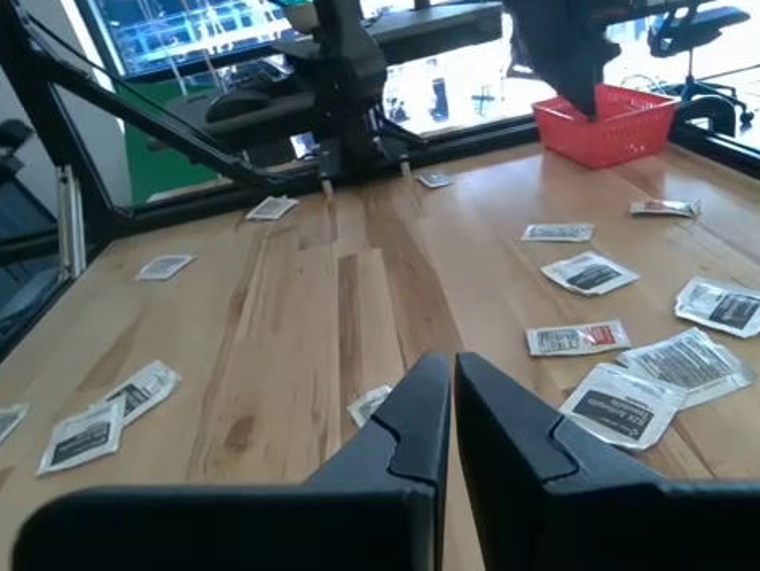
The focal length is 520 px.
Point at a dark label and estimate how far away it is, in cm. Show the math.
Pixel: (606, 409)
Endpoints: (582, 398), (646, 427)
Apparent span = √((646 − 582)² + (427 − 398)²) = 70 px
Real span ≈ 3.6 cm
Distance from the camera = focal length × real span ÷ apparent span = 520 × 3.6 ÷ 70 = 26.7 cm
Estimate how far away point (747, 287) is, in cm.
35.3
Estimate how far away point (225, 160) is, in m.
0.691
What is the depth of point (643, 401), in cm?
28.3
